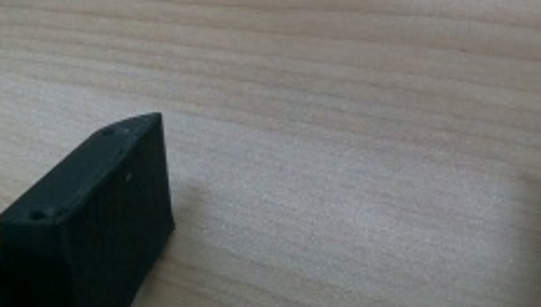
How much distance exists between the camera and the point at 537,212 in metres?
0.099

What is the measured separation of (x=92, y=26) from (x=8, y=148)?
3.5cm

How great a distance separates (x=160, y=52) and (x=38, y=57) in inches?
1.15

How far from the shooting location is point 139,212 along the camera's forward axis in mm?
75

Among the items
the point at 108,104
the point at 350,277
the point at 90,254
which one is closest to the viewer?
the point at 90,254

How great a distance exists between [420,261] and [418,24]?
0.058 metres

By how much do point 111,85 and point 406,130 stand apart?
6.8cm

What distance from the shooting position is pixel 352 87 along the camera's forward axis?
0.377 ft

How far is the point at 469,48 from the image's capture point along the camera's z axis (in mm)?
116

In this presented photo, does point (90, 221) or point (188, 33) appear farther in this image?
point (188, 33)

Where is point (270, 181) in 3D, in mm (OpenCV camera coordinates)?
(0, 6, 108)

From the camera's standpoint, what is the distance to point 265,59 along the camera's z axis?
0.120 meters

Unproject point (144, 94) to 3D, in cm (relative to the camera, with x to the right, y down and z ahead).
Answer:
(-2.8, -1.4, 11.9)

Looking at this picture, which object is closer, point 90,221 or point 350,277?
point 90,221

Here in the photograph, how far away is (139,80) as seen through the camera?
4.76 inches

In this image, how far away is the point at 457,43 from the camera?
0.117 m

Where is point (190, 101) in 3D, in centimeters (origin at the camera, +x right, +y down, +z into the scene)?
(-1.8, -1.2, 11.7)

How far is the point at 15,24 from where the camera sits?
13.1 centimetres

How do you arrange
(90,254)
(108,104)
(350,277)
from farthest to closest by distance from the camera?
(108,104) > (350,277) > (90,254)

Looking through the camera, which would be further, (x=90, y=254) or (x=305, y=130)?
(x=305, y=130)

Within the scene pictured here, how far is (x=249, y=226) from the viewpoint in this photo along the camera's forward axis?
0.342 feet

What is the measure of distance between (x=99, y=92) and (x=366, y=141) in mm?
62
